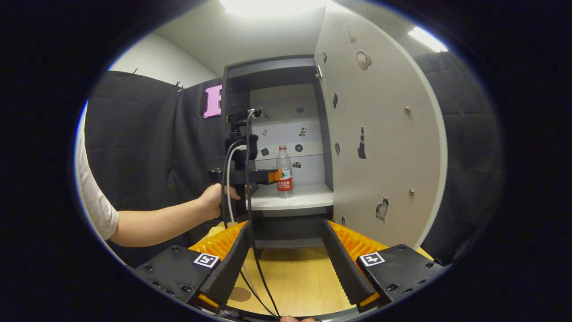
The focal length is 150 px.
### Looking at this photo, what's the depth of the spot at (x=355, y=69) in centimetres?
Depth: 17.3 centimeters.

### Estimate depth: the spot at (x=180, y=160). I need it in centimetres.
81.6 centimeters or so.

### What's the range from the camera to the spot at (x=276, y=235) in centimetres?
Its depth is about 55.8 centimeters.

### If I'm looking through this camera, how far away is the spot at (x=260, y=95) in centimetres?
Roughly 70.8 centimeters from the viewpoint.

